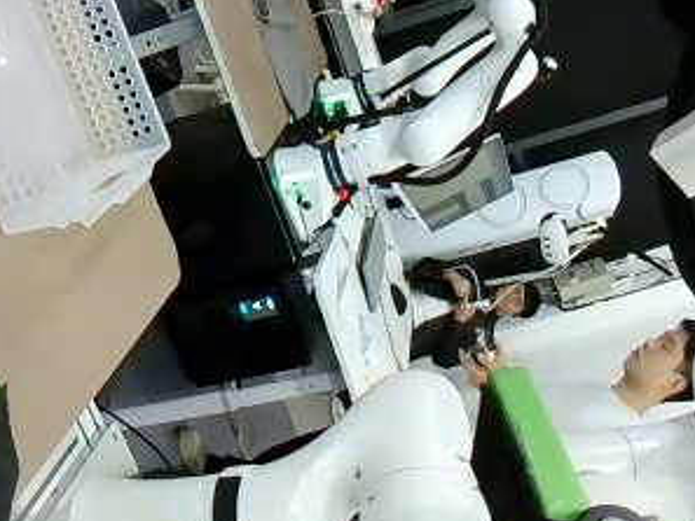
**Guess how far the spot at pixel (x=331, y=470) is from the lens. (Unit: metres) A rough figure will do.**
0.78 metres

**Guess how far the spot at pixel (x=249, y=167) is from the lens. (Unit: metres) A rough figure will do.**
1.90 metres

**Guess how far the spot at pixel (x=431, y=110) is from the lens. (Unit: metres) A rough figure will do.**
1.80 metres

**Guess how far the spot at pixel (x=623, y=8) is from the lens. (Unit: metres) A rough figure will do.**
4.40 metres

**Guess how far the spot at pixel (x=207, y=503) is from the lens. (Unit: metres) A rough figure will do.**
0.77 metres

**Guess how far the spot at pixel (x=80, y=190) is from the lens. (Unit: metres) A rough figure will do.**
0.66 metres

